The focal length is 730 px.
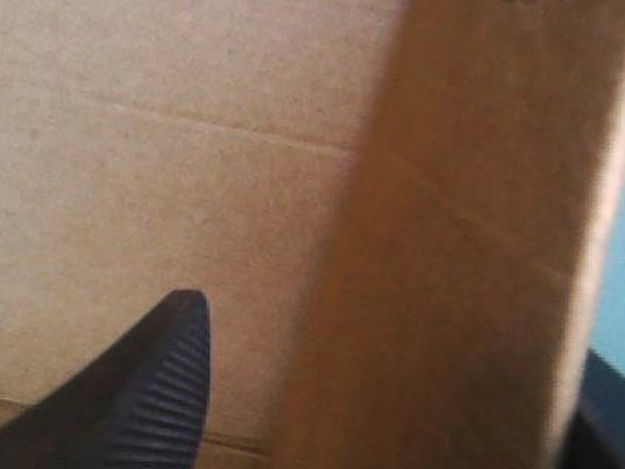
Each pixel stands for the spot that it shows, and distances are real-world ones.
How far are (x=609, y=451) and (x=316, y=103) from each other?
0.395ft

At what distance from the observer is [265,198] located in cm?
18.6

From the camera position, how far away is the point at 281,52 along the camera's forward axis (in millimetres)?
178

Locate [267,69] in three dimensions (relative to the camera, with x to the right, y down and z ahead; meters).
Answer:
(-0.011, -0.041, 0.179)

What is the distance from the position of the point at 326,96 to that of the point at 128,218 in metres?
0.058

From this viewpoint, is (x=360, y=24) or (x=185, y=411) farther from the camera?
(x=360, y=24)

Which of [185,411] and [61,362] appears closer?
[185,411]

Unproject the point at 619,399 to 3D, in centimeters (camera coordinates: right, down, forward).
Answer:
(3.6, 1.9, 8.8)

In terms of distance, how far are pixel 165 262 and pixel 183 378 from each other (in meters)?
0.085

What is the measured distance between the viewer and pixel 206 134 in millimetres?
183

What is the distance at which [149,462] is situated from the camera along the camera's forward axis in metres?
0.095

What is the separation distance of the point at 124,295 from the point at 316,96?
7.0cm

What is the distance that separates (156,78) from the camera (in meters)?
0.180

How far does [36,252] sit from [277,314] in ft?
0.205

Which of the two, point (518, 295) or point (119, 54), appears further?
point (119, 54)

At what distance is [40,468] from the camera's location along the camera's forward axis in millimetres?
74

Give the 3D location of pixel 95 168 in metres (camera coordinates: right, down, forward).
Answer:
(-0.054, -0.016, 0.185)

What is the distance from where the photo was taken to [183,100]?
0.181 meters

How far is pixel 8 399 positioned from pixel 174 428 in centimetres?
11.1

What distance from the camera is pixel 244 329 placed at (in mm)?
193

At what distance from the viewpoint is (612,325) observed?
0.194 meters
